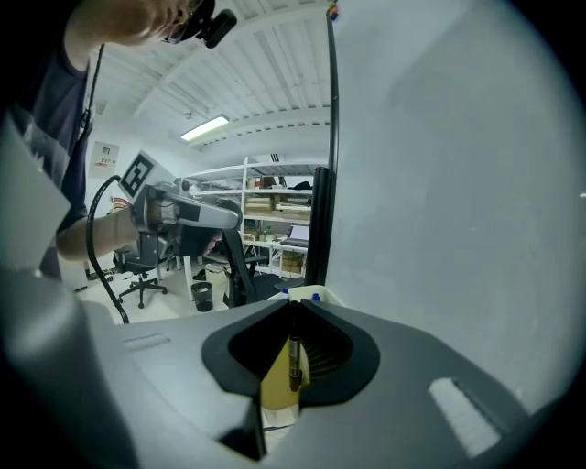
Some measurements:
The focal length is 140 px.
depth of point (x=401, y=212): 0.10 m
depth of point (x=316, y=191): 0.20 m
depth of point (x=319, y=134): 2.22 m
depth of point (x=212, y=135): 2.30 m
